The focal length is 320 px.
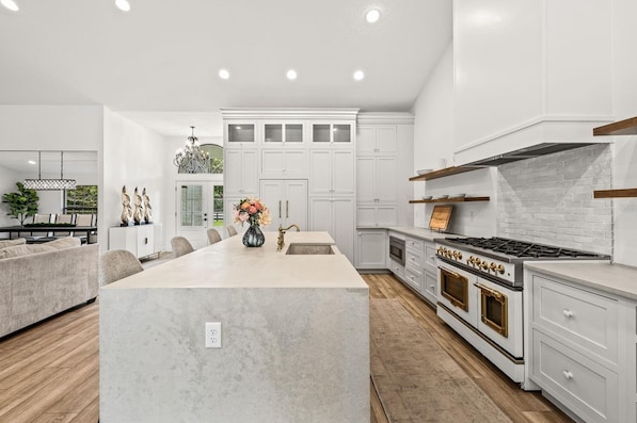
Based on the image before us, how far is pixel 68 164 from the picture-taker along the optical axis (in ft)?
23.7

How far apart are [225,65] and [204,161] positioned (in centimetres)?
364

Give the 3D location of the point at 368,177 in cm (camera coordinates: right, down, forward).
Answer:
(93, -64, 595)

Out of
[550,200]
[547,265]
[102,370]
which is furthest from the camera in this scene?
[550,200]

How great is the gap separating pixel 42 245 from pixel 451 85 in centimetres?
536

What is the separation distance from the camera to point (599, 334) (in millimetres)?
1644

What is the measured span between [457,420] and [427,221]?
3.73 metres

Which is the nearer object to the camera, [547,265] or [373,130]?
[547,265]

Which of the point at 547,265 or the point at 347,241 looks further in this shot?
the point at 347,241

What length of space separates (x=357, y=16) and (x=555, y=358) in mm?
4282

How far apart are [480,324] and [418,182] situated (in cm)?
343

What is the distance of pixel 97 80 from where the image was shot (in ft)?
17.4

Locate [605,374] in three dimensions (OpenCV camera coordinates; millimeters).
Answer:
(1419, 807, 1602)

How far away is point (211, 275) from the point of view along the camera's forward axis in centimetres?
165

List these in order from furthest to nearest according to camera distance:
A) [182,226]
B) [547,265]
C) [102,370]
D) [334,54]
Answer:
[182,226] → [334,54] → [547,265] → [102,370]

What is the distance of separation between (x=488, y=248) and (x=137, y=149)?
723 centimetres

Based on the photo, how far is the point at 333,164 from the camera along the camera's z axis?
5.75m

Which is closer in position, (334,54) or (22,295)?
(22,295)

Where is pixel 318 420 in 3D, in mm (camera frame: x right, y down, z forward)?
(-1, 934, 1443)

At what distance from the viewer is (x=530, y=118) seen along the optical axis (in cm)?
215

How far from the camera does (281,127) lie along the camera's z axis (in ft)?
18.9

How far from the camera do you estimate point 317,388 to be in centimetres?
145

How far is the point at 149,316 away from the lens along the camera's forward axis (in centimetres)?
143
